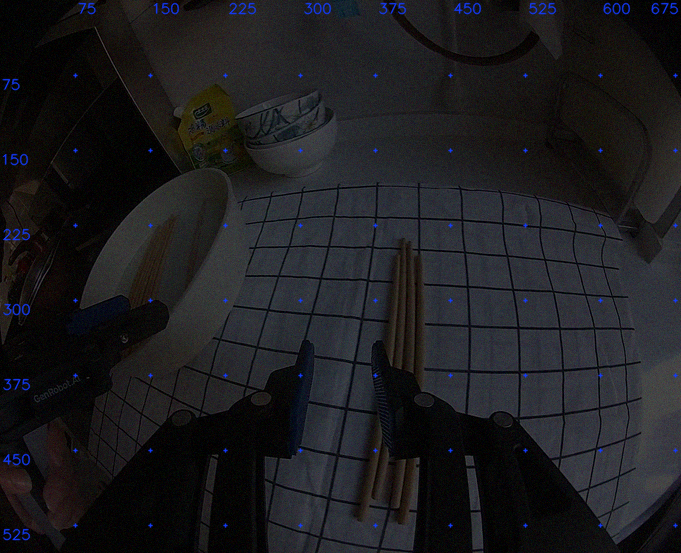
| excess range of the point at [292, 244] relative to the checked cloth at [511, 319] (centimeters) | 9.3 |
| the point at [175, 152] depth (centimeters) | 35.3 |
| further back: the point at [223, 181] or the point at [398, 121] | point at [398, 121] |
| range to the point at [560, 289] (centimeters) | 19.4 |
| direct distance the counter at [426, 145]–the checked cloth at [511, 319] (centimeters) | 29.7 |
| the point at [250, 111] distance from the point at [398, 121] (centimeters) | 23.0 |
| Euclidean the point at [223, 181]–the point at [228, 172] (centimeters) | 18.7 |
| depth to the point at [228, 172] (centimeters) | 41.5 |
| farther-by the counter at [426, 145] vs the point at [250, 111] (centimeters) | 4.8 |
